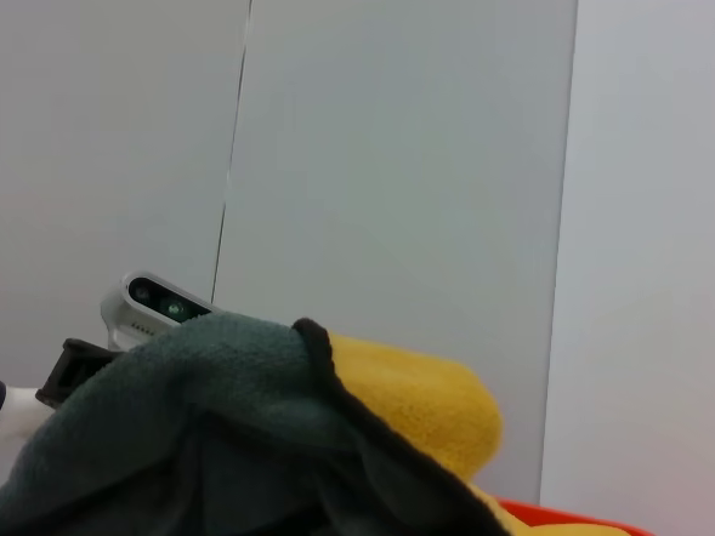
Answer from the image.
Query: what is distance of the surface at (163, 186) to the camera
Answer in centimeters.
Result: Approx. 68.0 centimetres
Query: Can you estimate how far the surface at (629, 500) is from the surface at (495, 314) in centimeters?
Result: Approx. 22.2 centimetres
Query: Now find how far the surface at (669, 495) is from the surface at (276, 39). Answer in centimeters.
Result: Approx. 56.0 centimetres
